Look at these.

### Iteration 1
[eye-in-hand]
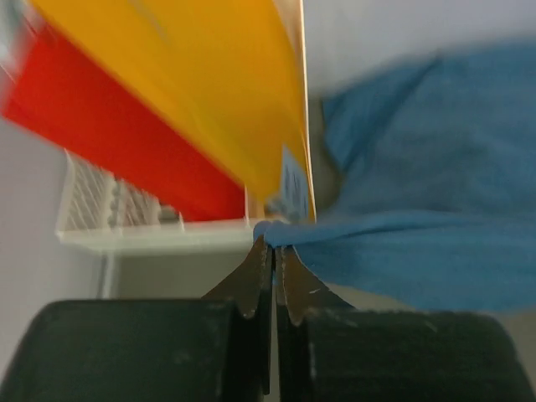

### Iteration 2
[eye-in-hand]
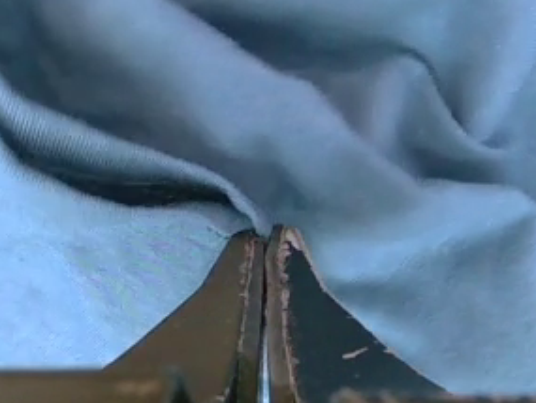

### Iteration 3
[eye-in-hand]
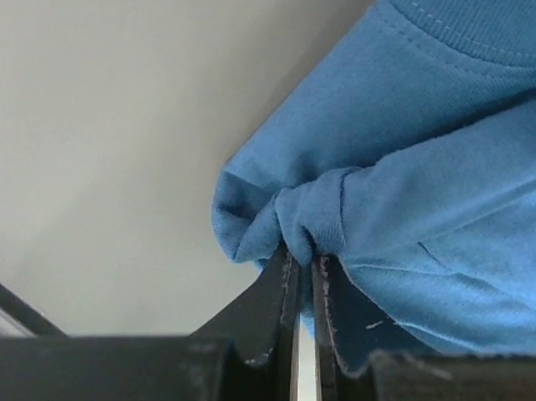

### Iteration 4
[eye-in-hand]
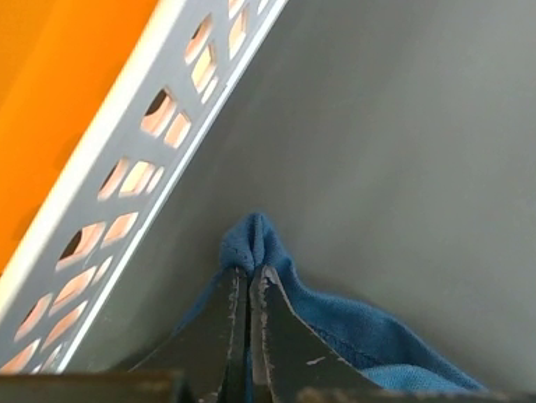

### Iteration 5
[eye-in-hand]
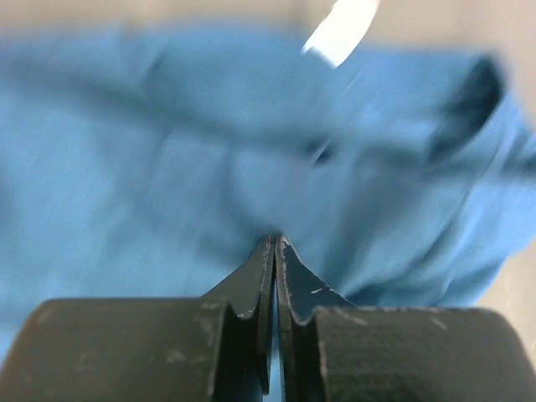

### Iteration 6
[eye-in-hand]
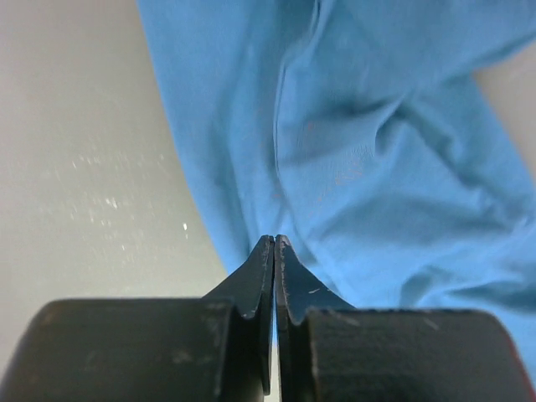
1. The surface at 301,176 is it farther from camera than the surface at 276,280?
yes
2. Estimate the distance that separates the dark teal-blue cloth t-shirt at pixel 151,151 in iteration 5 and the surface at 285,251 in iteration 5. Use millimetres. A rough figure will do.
67
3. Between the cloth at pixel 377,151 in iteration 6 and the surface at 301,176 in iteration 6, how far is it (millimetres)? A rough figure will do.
46
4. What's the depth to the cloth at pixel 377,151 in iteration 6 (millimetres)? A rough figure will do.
188
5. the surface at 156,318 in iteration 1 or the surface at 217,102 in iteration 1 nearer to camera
surface at 156,318 in iteration 1
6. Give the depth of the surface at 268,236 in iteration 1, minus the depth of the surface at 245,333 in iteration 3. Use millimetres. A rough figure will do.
56
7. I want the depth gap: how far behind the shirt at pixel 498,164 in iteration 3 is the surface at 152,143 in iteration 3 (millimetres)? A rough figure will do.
34
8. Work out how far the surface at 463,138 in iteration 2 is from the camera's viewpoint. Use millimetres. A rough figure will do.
156
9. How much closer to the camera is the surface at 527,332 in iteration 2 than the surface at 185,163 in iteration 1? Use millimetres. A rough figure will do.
146
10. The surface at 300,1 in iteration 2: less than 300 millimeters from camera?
yes
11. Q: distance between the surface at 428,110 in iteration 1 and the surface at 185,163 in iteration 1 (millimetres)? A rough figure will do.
345
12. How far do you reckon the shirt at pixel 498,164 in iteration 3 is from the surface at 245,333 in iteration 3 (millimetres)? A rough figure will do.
75
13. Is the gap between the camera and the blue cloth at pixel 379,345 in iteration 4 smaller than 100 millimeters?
no
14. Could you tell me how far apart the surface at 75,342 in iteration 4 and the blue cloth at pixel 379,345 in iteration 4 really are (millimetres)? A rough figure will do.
84
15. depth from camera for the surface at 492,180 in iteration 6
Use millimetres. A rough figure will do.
196
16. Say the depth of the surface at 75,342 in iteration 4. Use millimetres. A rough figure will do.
146
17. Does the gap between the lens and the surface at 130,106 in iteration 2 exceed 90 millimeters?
yes
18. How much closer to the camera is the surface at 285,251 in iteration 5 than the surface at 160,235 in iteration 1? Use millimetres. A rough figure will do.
298
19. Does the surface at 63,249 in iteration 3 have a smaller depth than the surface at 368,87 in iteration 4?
no
